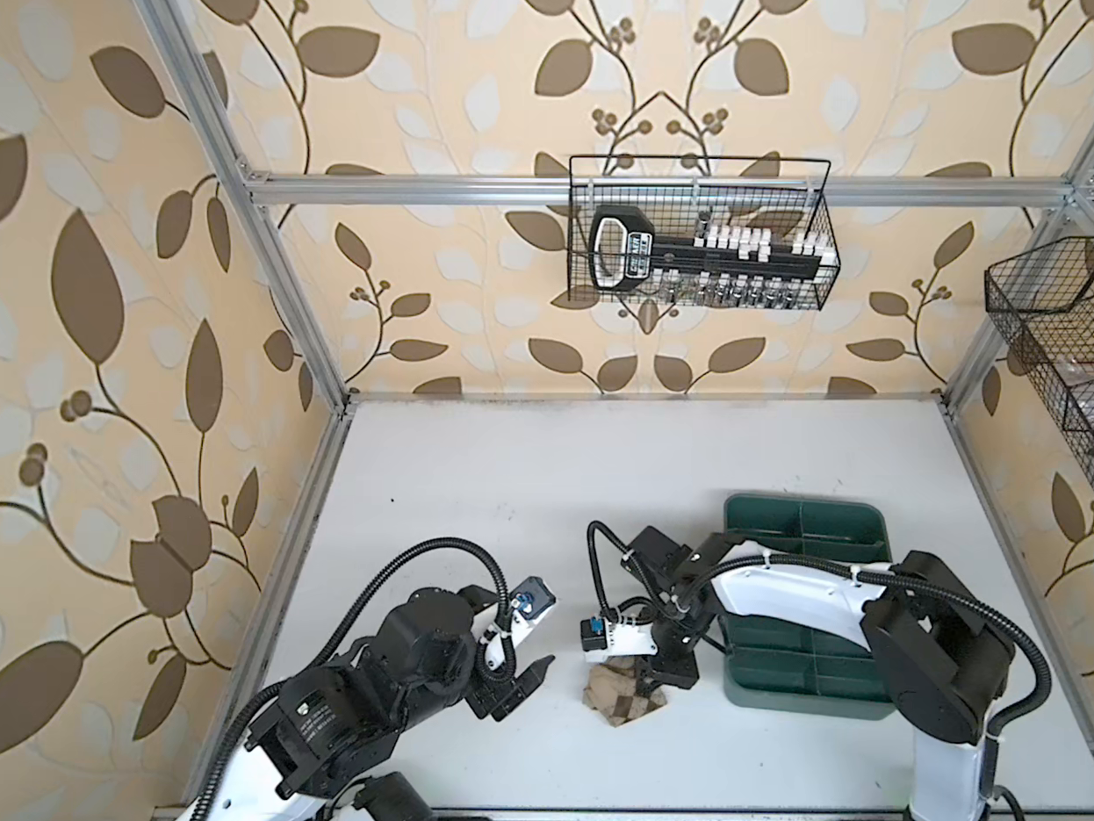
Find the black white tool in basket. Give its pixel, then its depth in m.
(722, 261), 0.840 m
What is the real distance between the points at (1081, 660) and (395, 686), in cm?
97.1
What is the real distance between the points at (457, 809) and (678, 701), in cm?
30.6
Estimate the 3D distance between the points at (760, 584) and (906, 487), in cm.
60.6
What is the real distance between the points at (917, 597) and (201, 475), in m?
0.873
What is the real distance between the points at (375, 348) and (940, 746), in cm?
105.2
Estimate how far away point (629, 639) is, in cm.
78.3
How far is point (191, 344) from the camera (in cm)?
84.8
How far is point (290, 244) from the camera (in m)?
1.022
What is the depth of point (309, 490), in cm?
115.2
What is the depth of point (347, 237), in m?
1.006
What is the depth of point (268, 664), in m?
0.919
